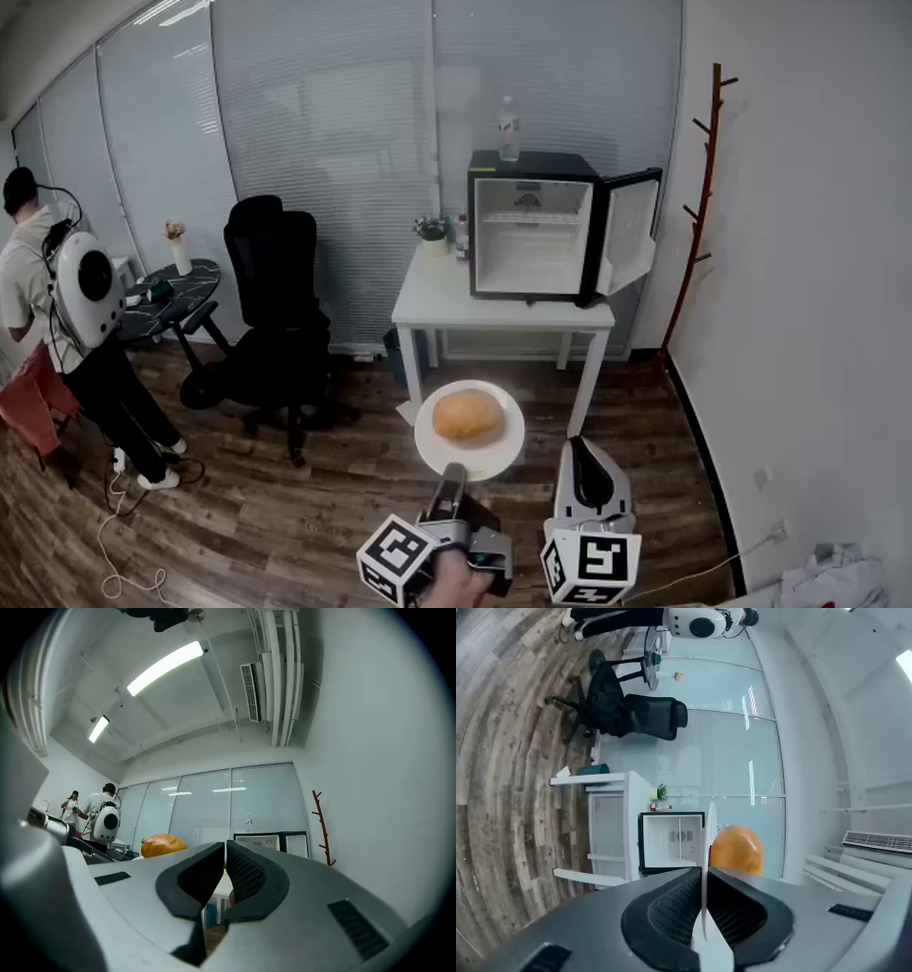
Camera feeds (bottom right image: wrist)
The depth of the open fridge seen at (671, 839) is 44 in.
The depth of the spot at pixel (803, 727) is 62 in.
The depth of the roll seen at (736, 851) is 5 in.
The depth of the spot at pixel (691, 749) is 61 in.
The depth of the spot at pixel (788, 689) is 65 in.
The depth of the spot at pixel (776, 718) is 63 in.
